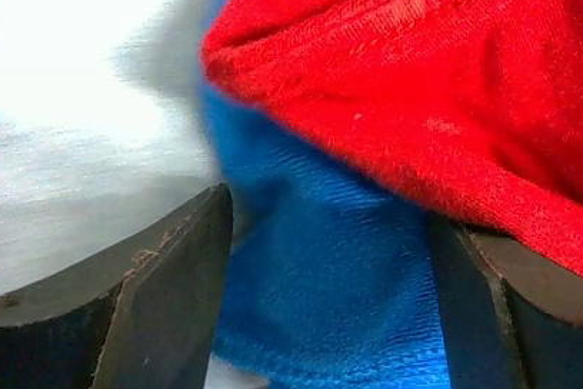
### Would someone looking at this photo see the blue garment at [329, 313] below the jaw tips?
yes

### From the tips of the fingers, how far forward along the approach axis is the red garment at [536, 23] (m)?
0.031

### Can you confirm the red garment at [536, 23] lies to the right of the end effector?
yes

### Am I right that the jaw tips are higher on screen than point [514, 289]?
yes

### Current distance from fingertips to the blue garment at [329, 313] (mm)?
31

